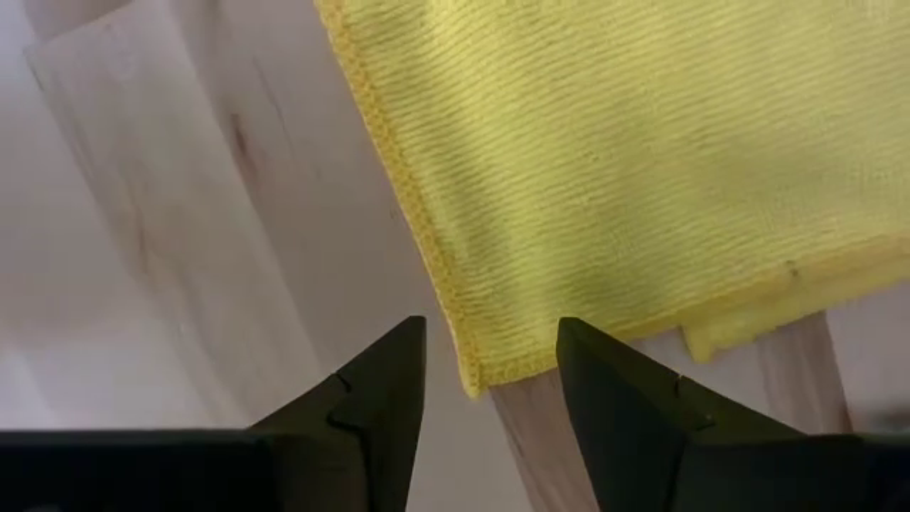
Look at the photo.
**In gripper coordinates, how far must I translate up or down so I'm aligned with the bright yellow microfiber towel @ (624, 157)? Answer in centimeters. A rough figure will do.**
4cm up

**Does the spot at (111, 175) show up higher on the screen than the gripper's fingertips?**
yes

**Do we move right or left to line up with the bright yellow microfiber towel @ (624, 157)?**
right

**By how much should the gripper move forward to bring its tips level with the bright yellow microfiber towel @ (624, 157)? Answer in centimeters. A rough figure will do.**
2cm

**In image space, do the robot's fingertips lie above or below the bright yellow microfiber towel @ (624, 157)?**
below

